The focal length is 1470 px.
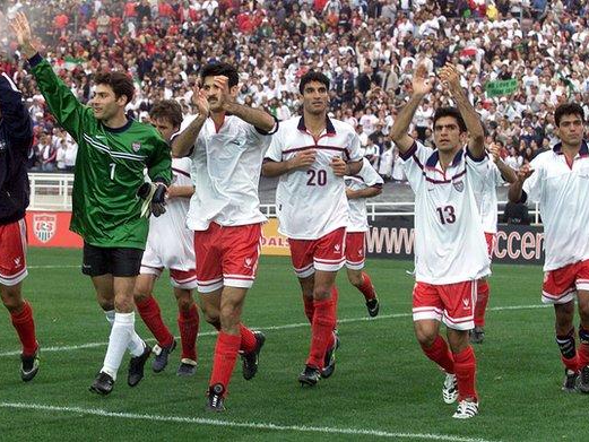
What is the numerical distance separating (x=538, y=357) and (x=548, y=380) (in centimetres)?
143

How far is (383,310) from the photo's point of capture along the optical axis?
1781 centimetres

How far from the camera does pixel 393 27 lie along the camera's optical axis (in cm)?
3725

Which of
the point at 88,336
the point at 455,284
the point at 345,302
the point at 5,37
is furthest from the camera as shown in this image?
the point at 5,37

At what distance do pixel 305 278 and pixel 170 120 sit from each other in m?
1.74

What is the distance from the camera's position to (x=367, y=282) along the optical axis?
1634 cm

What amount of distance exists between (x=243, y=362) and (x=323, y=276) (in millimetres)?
1003

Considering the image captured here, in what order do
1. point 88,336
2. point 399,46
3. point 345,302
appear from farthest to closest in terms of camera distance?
point 399,46
point 345,302
point 88,336

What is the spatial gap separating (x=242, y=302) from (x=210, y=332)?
449 cm

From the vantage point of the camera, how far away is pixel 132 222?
424 inches

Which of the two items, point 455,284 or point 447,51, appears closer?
point 455,284

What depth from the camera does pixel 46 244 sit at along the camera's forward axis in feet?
103

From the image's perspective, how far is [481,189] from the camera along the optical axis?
34.9ft

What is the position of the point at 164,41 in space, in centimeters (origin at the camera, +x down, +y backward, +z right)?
(-493, -4027, -356)

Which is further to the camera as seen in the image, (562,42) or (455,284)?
(562,42)

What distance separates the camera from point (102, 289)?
1110 cm

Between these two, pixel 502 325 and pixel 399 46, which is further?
pixel 399 46

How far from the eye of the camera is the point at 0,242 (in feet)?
36.8

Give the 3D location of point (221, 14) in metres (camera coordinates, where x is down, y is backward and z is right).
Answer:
(-5.76, -40.92, -2.05)

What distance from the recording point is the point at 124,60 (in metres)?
39.6

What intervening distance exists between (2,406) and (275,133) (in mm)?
3095

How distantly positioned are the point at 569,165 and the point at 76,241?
20.7 metres

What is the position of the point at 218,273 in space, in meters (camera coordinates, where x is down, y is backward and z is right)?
(0.39, -10.93, -0.56)
